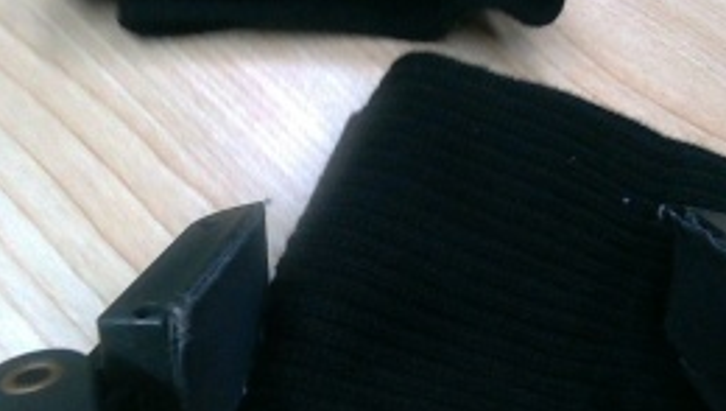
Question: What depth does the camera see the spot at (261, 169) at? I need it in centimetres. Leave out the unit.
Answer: 12.7

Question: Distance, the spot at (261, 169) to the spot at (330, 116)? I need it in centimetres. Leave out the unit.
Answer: 1.9

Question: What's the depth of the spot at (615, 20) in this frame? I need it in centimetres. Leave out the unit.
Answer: 14.5

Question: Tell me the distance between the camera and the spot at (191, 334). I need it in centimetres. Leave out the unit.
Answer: 6.5

